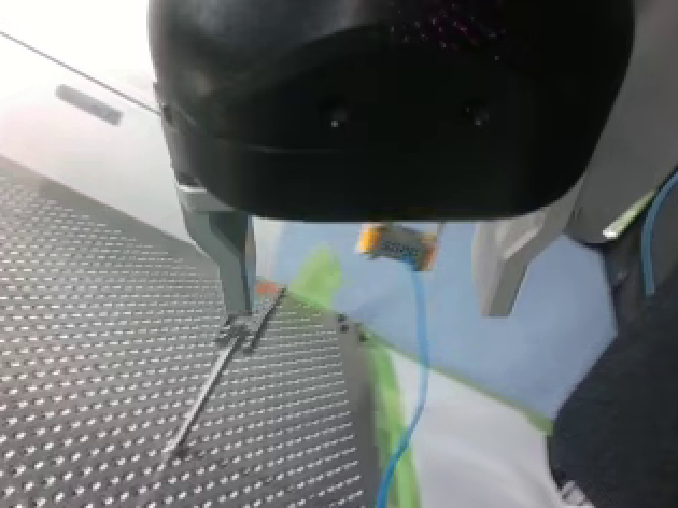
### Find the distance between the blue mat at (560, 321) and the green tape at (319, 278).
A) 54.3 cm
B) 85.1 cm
A) 54.3 cm

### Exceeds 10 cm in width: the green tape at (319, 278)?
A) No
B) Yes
A) No

